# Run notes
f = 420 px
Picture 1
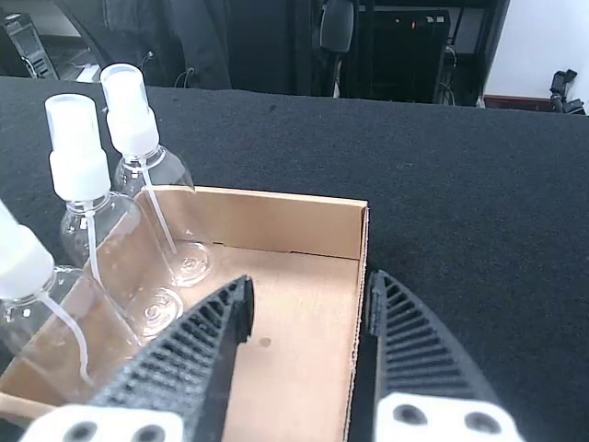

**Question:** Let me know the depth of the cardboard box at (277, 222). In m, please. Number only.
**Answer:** 0.268

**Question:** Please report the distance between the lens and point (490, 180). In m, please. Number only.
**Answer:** 0.317

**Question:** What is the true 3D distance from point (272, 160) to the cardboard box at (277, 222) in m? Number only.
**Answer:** 0.108

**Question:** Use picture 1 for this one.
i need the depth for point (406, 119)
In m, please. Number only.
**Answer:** 0.383

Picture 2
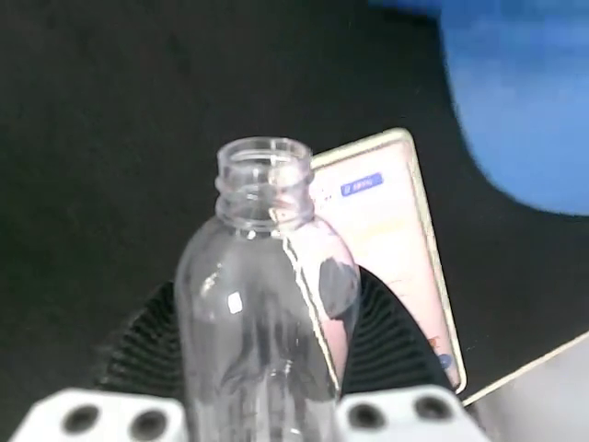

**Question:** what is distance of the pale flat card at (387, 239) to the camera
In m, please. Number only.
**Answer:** 0.231

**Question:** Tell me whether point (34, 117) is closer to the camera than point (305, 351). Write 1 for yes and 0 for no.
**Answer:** 0

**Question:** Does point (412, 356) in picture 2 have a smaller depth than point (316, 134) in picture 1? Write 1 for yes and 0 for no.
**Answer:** 1

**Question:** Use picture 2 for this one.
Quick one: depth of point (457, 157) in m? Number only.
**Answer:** 0.230

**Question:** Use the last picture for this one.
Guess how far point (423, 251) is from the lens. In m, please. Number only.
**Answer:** 0.236

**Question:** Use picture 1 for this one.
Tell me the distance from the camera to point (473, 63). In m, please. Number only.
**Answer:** 1.792

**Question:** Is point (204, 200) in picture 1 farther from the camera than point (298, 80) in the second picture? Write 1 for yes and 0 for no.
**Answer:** 1

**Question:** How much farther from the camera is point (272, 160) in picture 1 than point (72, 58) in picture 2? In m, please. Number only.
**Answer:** 0.170

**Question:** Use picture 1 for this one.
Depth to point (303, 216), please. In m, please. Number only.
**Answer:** 0.260

